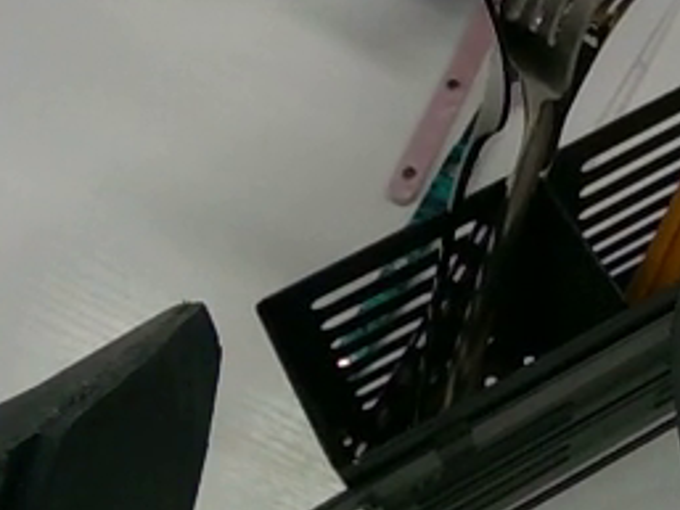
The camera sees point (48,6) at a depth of 0.510 metres.
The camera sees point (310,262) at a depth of 0.436 metres.
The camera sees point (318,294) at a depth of 0.264 metres.
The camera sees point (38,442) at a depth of 0.097 metres.
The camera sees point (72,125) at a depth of 0.481 metres.
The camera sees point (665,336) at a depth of 0.252 metres.
